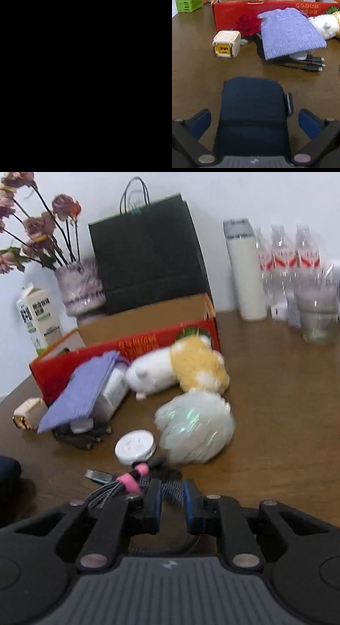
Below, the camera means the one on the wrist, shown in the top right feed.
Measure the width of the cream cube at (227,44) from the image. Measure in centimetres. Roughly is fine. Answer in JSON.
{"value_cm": 5}

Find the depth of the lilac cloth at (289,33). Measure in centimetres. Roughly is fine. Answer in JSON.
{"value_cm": 25}

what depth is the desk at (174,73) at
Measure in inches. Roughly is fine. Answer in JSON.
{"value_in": 9}

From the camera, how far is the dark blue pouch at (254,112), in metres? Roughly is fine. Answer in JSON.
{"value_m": 0.13}

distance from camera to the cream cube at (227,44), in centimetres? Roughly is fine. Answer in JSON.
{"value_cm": 25}

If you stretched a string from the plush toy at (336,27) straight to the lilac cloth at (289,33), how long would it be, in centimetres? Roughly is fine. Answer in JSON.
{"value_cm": 13}

